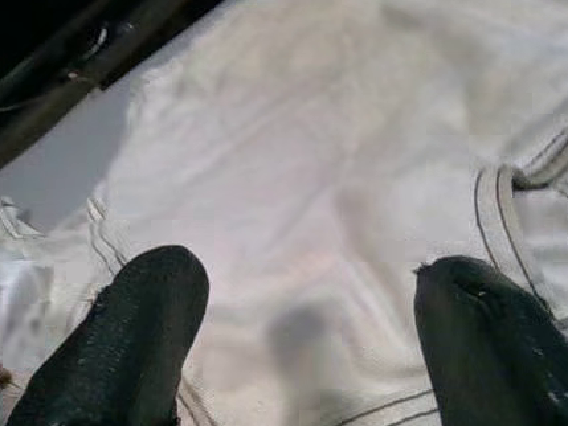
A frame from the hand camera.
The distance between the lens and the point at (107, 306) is 7.6 cm.
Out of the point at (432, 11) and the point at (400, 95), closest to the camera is the point at (400, 95).
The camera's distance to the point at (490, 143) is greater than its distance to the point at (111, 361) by 11.4 cm.
